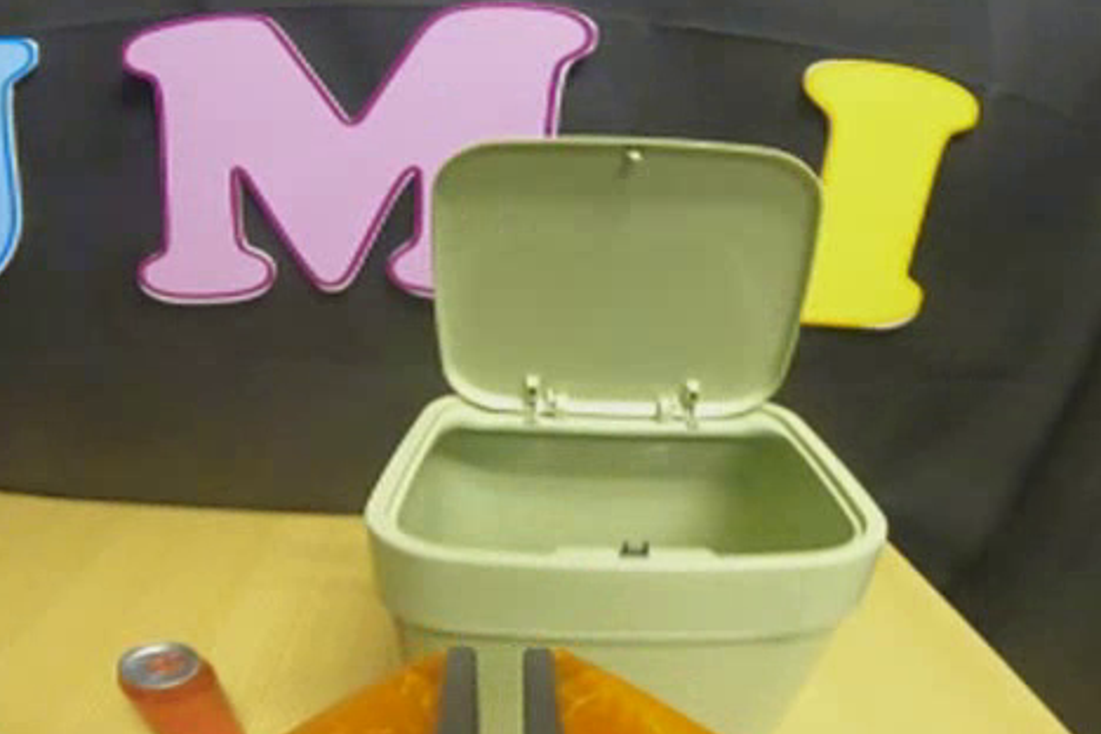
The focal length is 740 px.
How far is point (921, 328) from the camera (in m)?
0.65
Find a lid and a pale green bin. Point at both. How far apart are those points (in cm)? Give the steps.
Lid: pixel (619, 238), depth ~ 41.5 cm
Pale green bin: pixel (619, 514), depth ~ 49.8 cm
Offset across the image ~ 19.6 cm
Depth offset = 49.8 - 41.5 = 8.3 cm
Straight-line distance = sqrt(offset across the image**2 + depth offset**2) = sqrt(19.6**2 + 8.3**2) = 21.3 cm
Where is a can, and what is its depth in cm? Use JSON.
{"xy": [170, 678], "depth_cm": 40.2}
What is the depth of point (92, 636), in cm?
58.0
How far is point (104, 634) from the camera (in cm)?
58.6
